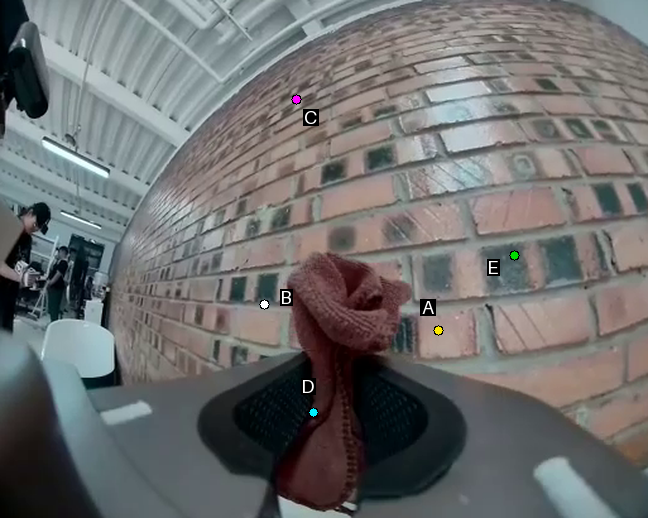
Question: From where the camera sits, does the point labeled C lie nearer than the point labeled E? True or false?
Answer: false

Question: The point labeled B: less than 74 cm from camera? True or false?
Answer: true

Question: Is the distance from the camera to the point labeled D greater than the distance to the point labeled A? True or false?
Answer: false

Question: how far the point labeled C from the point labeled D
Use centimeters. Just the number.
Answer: 68.9

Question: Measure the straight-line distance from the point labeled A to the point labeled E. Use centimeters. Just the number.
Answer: 11.2

